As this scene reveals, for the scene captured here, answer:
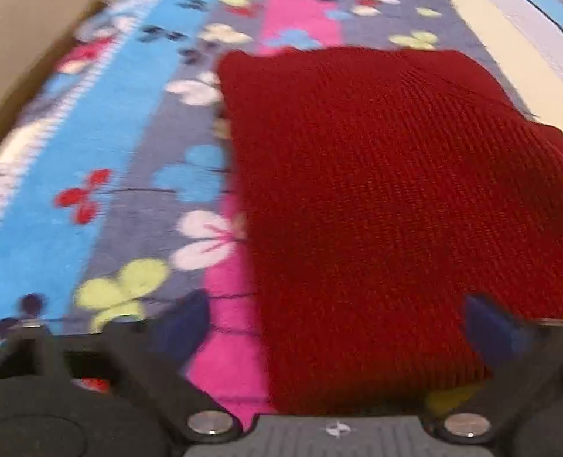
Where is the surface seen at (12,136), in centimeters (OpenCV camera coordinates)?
(-31.4, -9.7, 42.6)

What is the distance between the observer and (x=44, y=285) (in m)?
0.294

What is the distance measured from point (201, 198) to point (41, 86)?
1.634 m

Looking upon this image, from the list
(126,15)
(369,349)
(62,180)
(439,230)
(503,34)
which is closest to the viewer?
(369,349)

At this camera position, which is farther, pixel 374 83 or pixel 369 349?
pixel 374 83

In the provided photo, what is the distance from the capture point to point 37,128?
16.82 inches

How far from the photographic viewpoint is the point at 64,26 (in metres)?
1.663

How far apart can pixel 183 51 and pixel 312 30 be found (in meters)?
0.185

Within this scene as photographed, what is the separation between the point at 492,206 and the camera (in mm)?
233

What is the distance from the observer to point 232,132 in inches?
12.41

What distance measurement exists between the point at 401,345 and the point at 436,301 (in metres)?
0.031

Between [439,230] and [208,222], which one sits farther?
[208,222]

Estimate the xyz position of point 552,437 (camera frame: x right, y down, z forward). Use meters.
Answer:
(0.039, 0.033, 0.050)

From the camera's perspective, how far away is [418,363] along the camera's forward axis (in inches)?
7.68

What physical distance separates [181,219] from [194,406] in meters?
0.277

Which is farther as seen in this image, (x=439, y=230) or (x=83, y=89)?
(x=83, y=89)

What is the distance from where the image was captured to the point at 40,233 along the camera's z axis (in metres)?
0.328

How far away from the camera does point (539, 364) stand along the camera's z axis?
0.071 m

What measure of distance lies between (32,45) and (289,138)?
169.8 centimetres

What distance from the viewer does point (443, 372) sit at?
192mm

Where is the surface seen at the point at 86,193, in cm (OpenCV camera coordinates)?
(-17.3, -2.7, 35.8)

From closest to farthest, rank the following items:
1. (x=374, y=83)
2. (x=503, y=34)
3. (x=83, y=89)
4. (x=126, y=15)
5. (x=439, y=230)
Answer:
(x=439, y=230)
(x=374, y=83)
(x=83, y=89)
(x=503, y=34)
(x=126, y=15)
